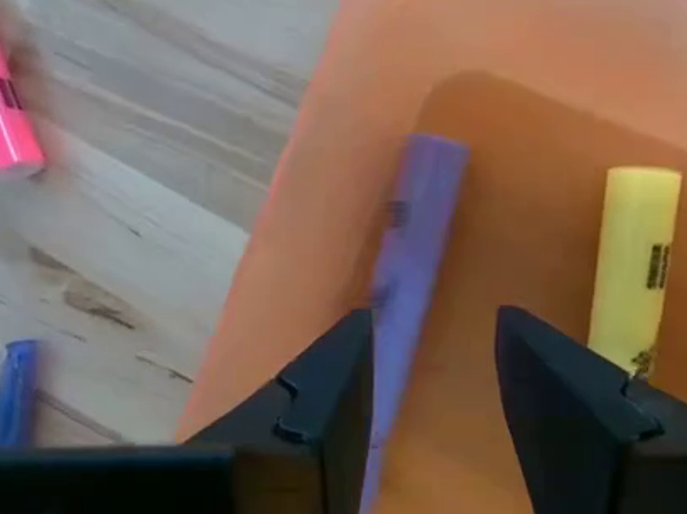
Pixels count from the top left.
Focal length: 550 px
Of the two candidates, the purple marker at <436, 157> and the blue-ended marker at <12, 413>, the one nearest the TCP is the purple marker.
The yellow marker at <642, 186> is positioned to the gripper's right.
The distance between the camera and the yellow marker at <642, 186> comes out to five inches.
